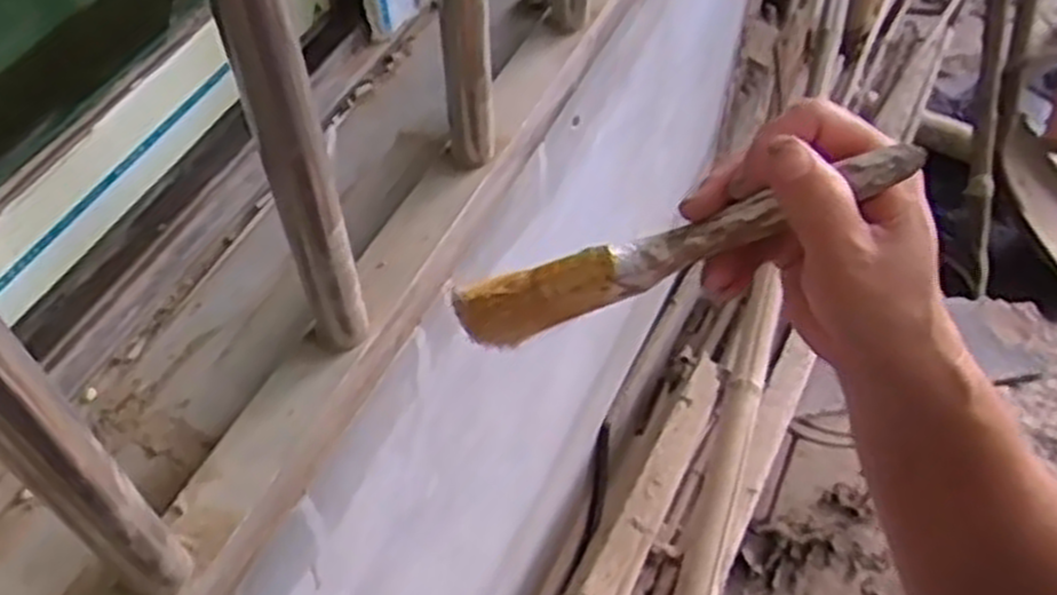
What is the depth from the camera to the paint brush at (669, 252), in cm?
34.5
